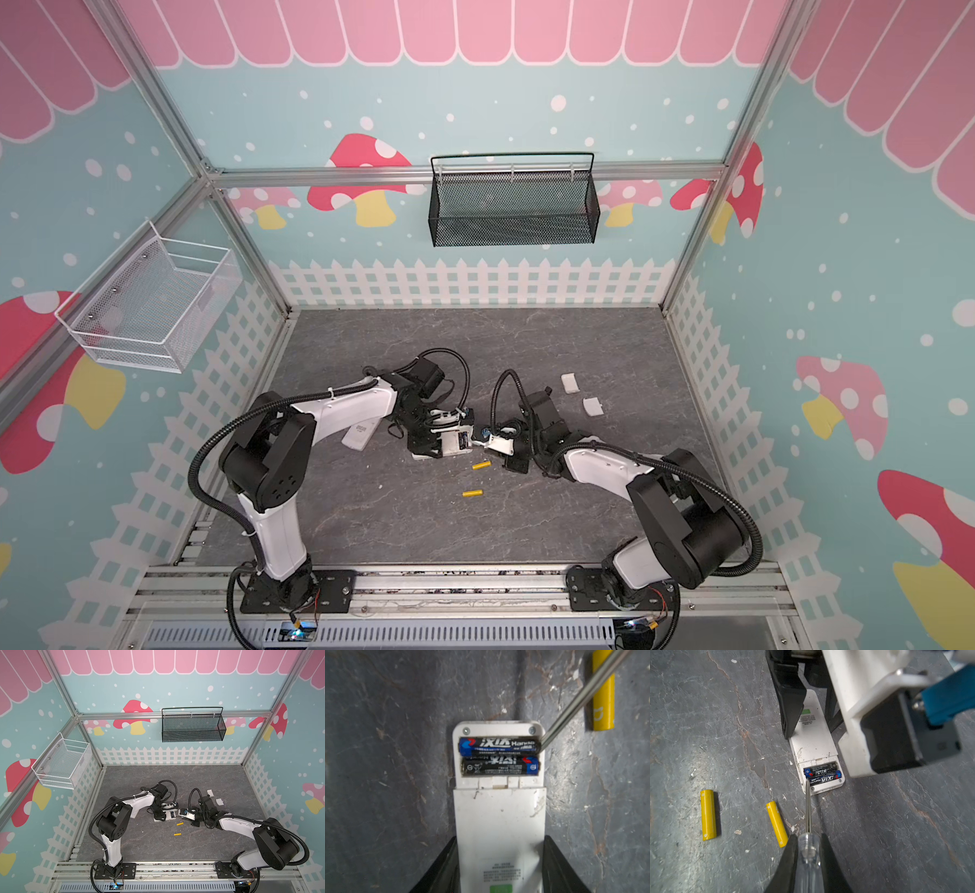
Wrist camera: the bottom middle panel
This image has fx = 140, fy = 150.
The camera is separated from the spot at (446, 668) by 8 cm.
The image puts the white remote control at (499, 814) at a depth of 8 cm.
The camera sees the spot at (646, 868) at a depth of 10 cm.
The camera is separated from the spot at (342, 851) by 11 cm.
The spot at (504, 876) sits 9 cm from the camera.
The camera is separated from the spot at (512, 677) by 8 cm.
